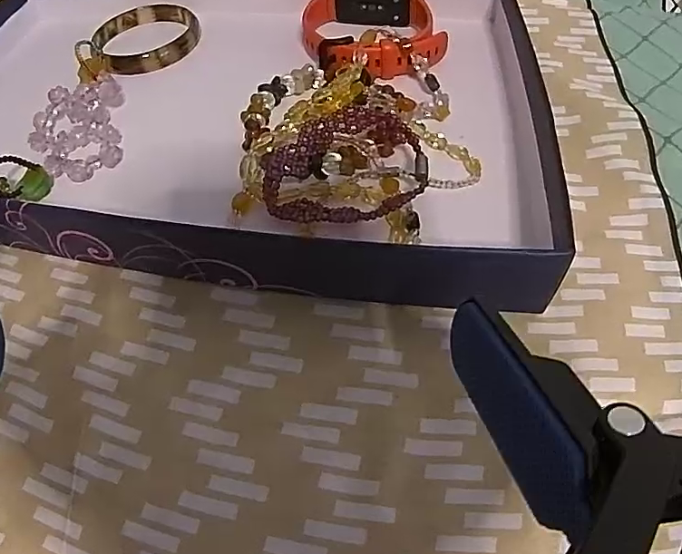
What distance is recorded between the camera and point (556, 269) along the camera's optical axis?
0.155m

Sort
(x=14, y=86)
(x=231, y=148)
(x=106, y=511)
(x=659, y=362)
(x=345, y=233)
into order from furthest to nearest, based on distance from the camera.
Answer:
1. (x=14, y=86)
2. (x=231, y=148)
3. (x=345, y=233)
4. (x=659, y=362)
5. (x=106, y=511)

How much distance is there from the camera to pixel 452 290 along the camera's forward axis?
0.554 feet

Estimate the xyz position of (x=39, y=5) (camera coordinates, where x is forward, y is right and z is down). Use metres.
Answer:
(0.289, -0.192, -0.170)

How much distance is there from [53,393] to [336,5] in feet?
0.748

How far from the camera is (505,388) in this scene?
0.095 meters

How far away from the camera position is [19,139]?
0.226 metres

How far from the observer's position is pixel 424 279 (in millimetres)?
166

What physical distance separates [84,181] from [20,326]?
0.071 meters

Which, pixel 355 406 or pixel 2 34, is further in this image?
pixel 2 34

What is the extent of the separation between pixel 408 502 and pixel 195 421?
0.065m

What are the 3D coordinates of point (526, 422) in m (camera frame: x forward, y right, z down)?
(0.087, 0.031, 0.025)

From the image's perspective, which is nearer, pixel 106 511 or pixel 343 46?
pixel 106 511

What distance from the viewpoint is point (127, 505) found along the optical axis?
14.0 centimetres

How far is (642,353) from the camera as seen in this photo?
0.163 m

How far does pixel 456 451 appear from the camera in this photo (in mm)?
151

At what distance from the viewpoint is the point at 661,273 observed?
0.593 feet

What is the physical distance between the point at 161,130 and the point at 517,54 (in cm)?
16.4

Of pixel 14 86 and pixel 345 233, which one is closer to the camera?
pixel 345 233

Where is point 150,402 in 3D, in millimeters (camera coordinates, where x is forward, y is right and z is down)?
(159, -55, 40)

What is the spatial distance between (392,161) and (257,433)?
0.373 ft

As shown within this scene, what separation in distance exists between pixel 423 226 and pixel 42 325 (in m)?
0.137

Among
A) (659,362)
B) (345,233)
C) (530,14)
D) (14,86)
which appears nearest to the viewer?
(659,362)
